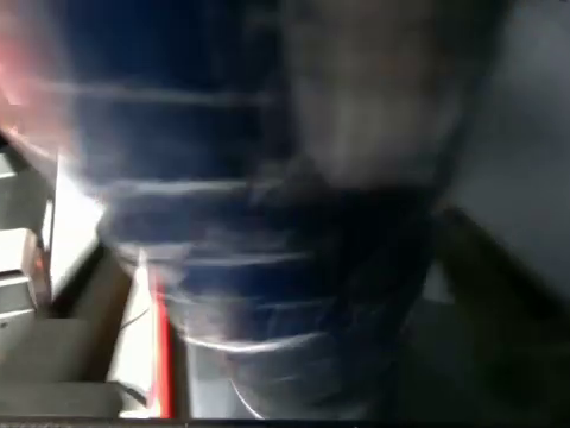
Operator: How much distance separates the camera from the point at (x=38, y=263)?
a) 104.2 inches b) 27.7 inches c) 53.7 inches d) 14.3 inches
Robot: d
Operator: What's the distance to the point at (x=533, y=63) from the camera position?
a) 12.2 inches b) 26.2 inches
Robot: a
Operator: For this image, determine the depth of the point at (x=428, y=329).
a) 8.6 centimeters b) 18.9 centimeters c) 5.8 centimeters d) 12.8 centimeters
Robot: b
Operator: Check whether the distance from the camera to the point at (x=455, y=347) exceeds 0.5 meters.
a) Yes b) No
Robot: b
